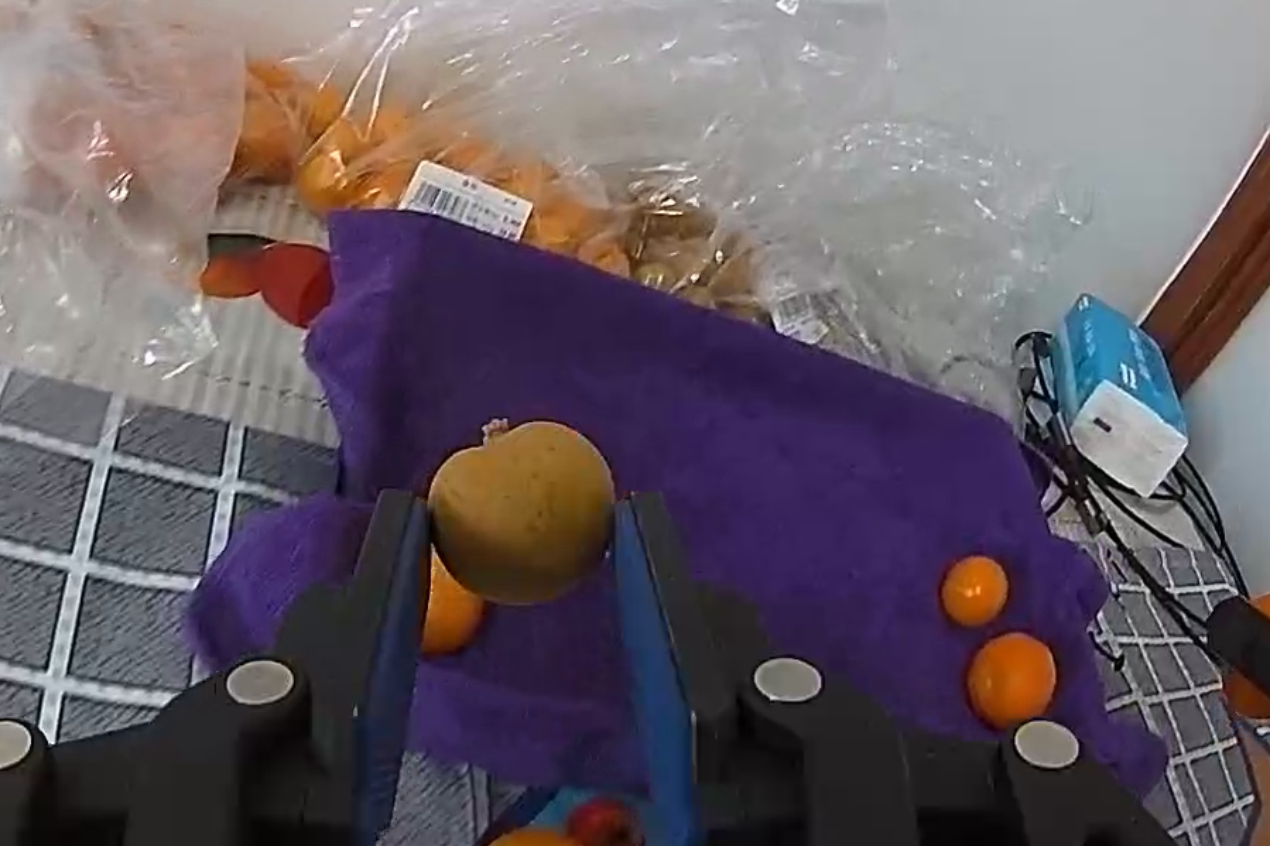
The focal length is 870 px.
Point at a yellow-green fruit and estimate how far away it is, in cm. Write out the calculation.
Pixel: (520, 510)
Opposite edges: (509, 429), (539, 600)
Size in the image = √((539 − 509)² + (600 − 429)²) = 174 px
Physical size ≈ 2.6 cm
Depth = focal length × physical size ÷ size in the image = 870 × 2.6 ÷ 174 = 13.0 cm
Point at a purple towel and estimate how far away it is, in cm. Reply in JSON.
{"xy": [818, 485], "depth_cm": 37.0}
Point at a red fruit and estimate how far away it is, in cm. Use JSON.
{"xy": [606, 829], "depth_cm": 20.8}
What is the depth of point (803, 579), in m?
0.324
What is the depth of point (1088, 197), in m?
0.545
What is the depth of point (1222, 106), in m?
0.499
